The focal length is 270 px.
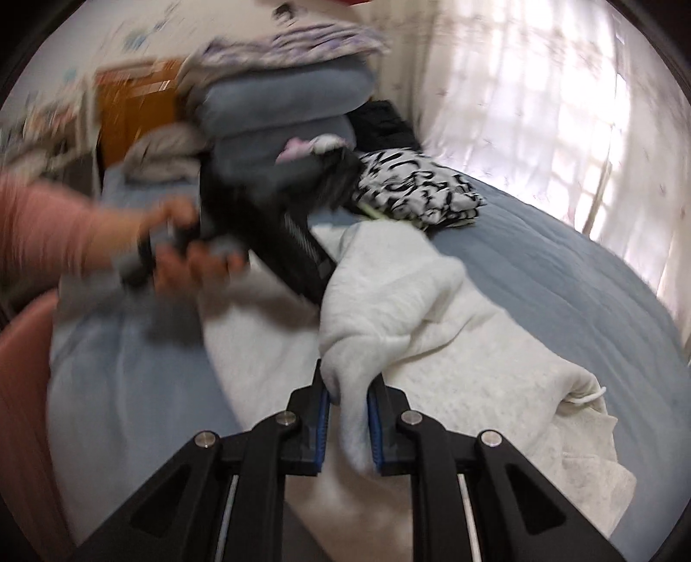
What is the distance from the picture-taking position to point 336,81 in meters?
0.637

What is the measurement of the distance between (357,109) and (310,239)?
1.282 m

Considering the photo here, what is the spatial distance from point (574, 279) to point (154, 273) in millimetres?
711

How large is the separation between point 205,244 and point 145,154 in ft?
2.493

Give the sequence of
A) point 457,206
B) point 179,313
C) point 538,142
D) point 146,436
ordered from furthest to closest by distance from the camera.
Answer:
1. point 538,142
2. point 457,206
3. point 179,313
4. point 146,436

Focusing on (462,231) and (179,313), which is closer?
(179,313)

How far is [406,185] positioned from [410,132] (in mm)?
945

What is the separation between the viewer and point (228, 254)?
19.2 cm

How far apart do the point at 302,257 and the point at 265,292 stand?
0.095 m

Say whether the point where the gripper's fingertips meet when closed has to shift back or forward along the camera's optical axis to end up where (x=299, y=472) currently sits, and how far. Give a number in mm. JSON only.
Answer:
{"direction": "back", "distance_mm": 64}

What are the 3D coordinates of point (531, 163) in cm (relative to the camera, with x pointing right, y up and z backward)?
(82.2, 60.1, -85.7)

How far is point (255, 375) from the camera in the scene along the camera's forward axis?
0.193 metres

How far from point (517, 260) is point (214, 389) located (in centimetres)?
54.6

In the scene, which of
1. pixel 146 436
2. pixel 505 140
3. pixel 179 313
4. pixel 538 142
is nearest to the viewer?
pixel 146 436

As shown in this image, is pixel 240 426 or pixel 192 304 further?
pixel 192 304

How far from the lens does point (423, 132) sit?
3.853ft

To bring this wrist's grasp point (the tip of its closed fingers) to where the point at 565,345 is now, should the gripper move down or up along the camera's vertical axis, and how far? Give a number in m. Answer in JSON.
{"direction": "down", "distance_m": 0.031}

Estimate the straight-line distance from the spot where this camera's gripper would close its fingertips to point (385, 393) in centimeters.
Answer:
3.9

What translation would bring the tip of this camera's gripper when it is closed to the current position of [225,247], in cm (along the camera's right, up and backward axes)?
(-9.6, 7.7, -6.1)

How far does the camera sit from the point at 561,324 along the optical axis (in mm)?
318

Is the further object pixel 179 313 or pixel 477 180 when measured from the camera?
pixel 477 180

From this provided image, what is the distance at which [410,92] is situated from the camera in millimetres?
1114

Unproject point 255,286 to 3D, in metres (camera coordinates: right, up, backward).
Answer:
(-0.089, 0.011, -0.253)

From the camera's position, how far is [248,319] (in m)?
0.228

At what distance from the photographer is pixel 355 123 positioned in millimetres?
1078

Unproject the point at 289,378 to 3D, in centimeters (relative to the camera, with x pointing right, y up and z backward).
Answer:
(-4.2, -5.9, -18.6)

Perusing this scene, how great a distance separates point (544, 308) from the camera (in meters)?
0.343
